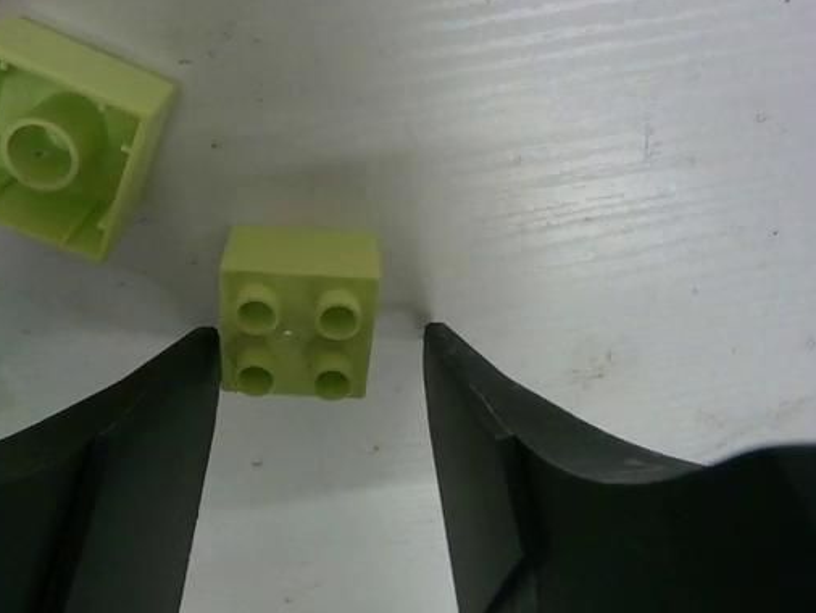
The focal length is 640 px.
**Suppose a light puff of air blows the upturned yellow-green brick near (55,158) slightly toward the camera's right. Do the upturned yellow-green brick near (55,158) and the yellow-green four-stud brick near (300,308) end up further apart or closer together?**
closer together

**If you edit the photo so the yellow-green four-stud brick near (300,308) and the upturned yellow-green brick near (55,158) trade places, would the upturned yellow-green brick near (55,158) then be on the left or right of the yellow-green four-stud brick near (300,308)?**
right

